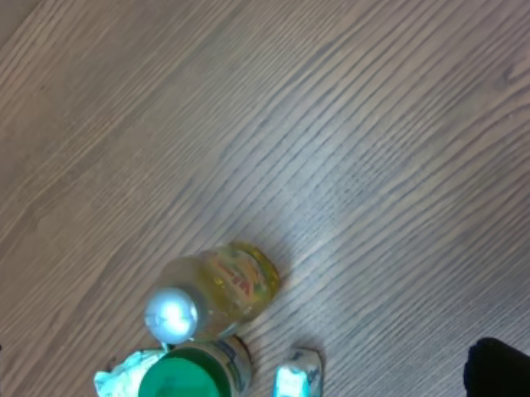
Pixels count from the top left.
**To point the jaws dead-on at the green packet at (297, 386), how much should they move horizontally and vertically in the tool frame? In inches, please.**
Shift 1.5 inches right and 8.0 inches down.

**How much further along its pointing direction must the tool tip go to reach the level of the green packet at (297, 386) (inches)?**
Close to 7.1 inches.

